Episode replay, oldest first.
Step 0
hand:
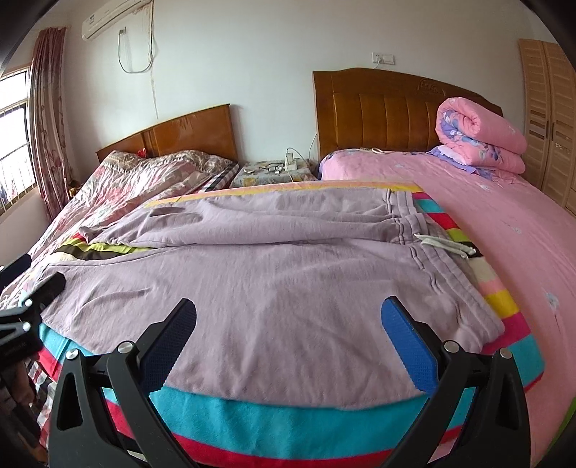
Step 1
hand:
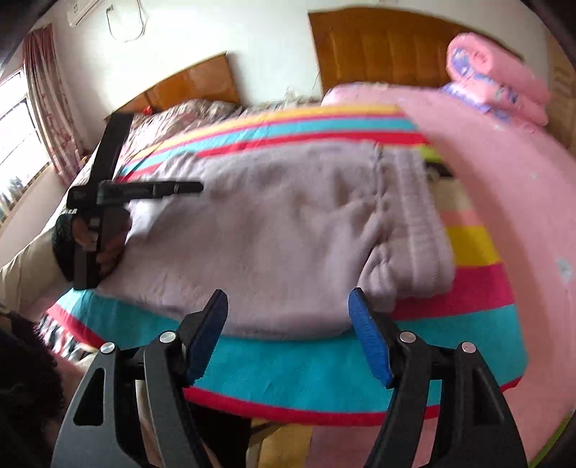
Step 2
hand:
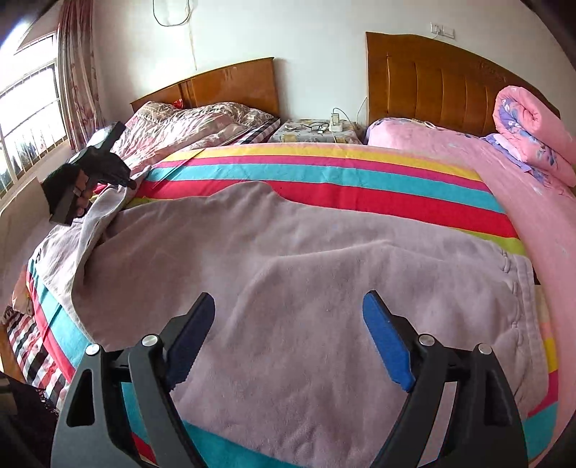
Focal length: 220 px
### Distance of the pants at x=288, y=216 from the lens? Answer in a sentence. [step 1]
The pants at x=288, y=216 has a depth from the camera of 194 mm.

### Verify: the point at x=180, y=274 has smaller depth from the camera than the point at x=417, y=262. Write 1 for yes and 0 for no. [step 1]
0

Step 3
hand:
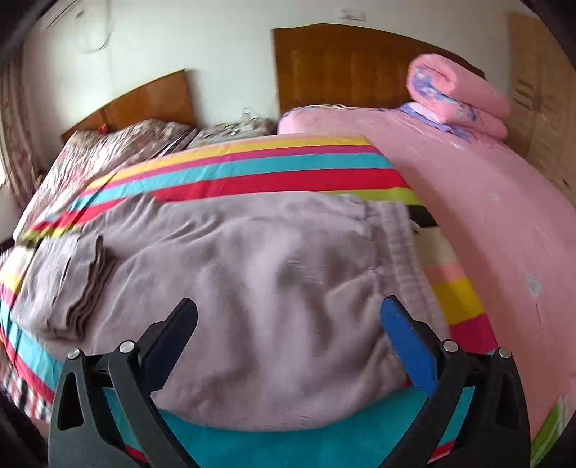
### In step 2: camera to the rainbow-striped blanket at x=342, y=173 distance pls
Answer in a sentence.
The estimated depth of the rainbow-striped blanket at x=342, y=173 from the camera is 364 mm.

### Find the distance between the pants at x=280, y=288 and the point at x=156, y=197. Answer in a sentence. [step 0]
Between the pants at x=280, y=288 and the point at x=156, y=197, the distance is 1076 mm.

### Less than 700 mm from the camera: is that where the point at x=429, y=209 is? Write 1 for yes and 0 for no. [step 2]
1

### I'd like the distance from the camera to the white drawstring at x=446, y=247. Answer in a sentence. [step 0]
In camera coordinates, the white drawstring at x=446, y=247 has a depth of 279 mm.

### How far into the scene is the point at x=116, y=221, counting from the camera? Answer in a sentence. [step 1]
The point at x=116, y=221 appears at a camera distance of 203 mm.

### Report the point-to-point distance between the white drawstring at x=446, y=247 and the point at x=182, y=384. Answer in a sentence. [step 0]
The Euclidean distance from the white drawstring at x=446, y=247 to the point at x=182, y=384 measures 391 mm.

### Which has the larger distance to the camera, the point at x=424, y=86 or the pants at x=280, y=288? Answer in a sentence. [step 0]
From the camera's viewpoint, the farther of the point at x=424, y=86 and the pants at x=280, y=288 is the point at x=424, y=86.

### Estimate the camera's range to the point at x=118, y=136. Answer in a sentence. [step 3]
The depth of the point at x=118, y=136 is 1086 mm.

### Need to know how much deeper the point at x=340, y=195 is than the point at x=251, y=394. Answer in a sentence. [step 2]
Subtracting the depth of the point at x=251, y=394 from that of the point at x=340, y=195 gives 182 mm.

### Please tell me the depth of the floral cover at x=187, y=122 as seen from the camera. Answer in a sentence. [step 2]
The floral cover at x=187, y=122 lies at roughly 1221 mm from the camera.

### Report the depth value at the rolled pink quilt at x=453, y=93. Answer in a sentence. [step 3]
The rolled pink quilt at x=453, y=93 lies at roughly 712 mm from the camera.

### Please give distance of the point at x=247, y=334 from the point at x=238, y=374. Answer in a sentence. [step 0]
distance from the point at x=247, y=334 to the point at x=238, y=374 is roughly 49 mm

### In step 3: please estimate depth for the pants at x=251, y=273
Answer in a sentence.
The estimated depth of the pants at x=251, y=273 from the camera is 209 mm.

